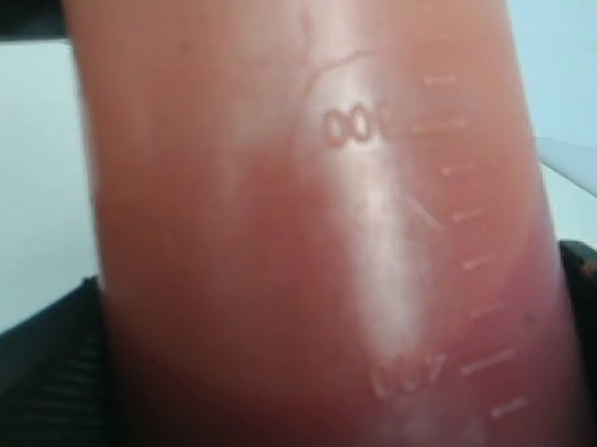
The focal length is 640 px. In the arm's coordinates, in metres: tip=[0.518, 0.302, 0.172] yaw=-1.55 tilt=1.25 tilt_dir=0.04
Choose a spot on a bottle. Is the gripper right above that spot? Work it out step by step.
Bottle: pixel (314, 207)
Going straight down, the gripper lands at: (362, 319)
Error right in the picture ≈ -0.005 m
Error up in the picture ≈ -0.018 m, after correcting for the viewing angle (in raw pixels, the point is above the landing spot)
Picture right, in the arm's axes = (cos(yaw), sin(yaw)) = (cos(-1.55), sin(-1.55)) = (0.021, -1.000)
Picture up, in the arm's axes = (-sin(yaw), cos(yaw)) = (1.000, 0.021)
Move = error right * picture right + error up * picture up = -0.005 * (0.021, -1.000) + (-0.018) * (1.000, 0.021) = (-0.018, 0.005) m
Goal = tip + move = (0.518, 0.302) + (-0.018, 0.005) = (0.500, 0.307) m
Length of the move = sqrt((-0.018)^2 + 0.005^2) = 0.019 m
Lined up (within 0.02 m)? 0.019 < 0.02, so yes
